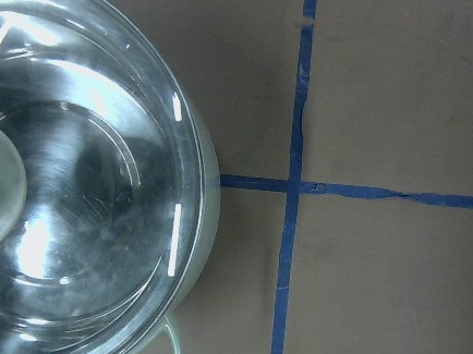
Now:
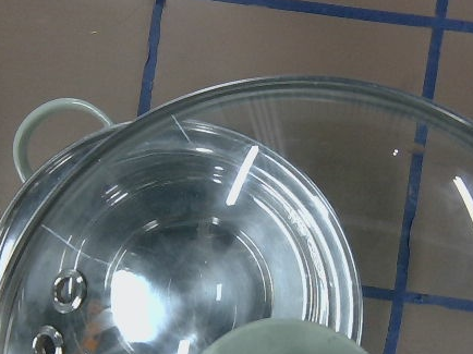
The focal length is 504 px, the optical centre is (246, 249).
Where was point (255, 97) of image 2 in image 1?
out of view
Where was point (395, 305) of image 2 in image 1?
[290, 196]
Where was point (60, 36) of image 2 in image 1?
out of view
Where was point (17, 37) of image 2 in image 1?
out of view
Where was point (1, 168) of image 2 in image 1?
out of view
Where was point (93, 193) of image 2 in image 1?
out of view
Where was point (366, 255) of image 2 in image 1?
[257, 144]
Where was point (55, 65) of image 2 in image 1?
out of view
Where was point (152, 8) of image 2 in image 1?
out of view
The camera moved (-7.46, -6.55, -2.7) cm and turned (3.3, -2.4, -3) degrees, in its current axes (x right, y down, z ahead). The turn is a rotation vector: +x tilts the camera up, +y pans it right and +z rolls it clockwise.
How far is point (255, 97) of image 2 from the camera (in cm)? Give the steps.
Same point in image 1: out of view, so can't triangulate
Depth by eye ≈ 20.3 cm
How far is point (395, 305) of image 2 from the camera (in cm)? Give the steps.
Same point in image 1: (290, 196)
Lens distortion: small
Without the rotation = (290, 196) rotated by (-3.3, 2.4, 3) degrees = (313, 228)
Disparity in x = 313 - 395 = -82 px
Pixels from centre = 313 - 246 = 67 px
Depth = (focal length × move right - pixels from centre × move ahead) / disparity = (504 × (-7.46) - 67 × (-2.7)) / (-82) = (-3759.84 - (-180.9)) / (-82) = -3578.94 / (-82) = 43.6 cm
